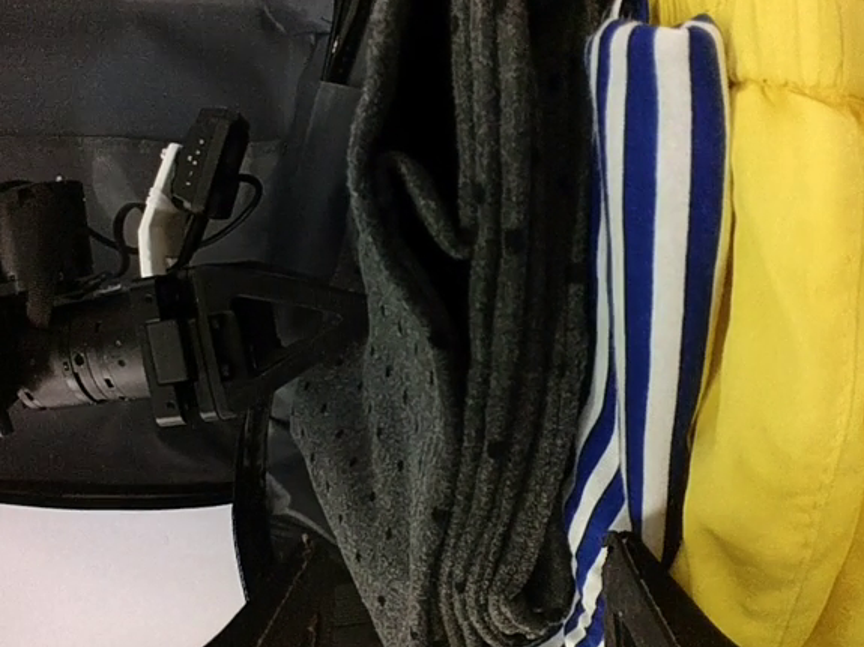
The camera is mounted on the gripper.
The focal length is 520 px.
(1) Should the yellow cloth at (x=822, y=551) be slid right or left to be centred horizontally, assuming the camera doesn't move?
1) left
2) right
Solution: 1
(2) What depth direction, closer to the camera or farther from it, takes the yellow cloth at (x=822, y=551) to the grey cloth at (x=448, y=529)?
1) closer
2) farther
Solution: 2
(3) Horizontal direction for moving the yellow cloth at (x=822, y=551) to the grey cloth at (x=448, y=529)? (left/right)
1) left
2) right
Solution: 1
